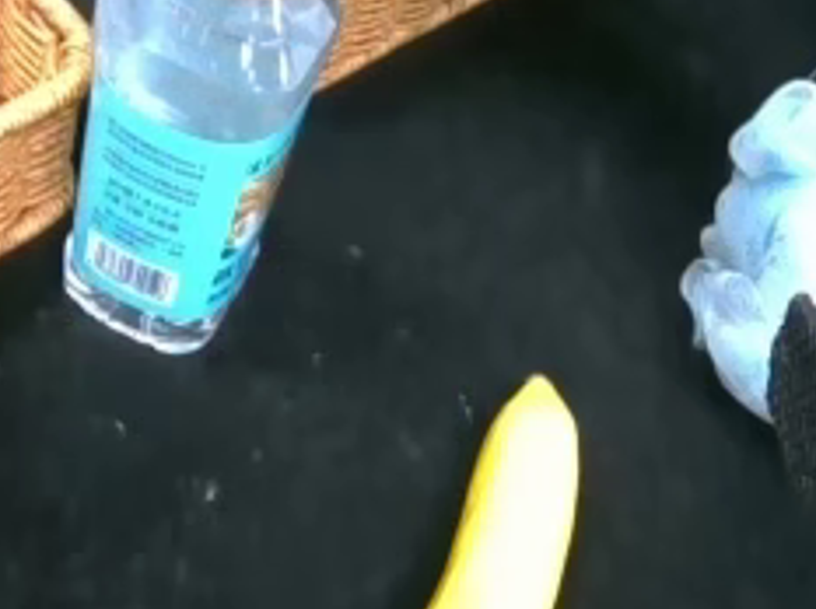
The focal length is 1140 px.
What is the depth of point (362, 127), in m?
0.457
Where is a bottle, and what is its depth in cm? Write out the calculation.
Location: (218, 1)
Endpoints: (95, 34), (303, 108)
Size in the image = √((303 − 95)² + (108 − 34)²) = 221 px
True size ≈ 5.8 cm
Distance = focal length × true size / size in the image = 1140 × 5.8 / 221 = 29.9 cm
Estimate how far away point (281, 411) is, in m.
0.382
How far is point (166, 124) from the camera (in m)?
0.301
